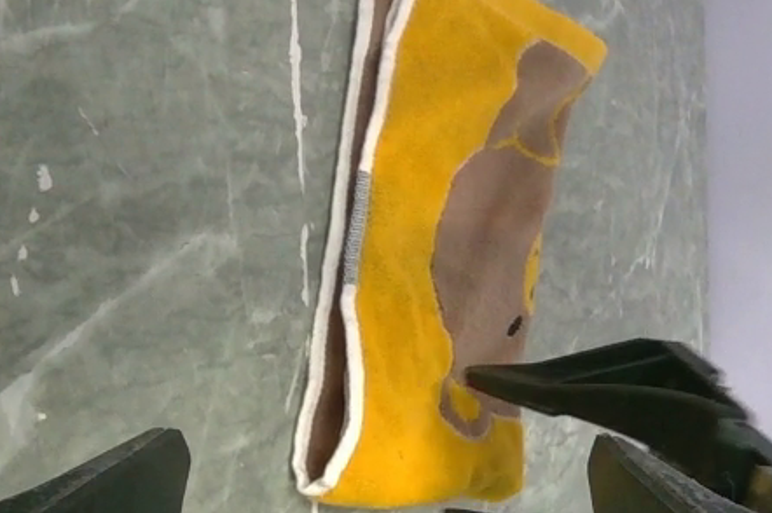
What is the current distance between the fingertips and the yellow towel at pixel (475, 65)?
238 millimeters
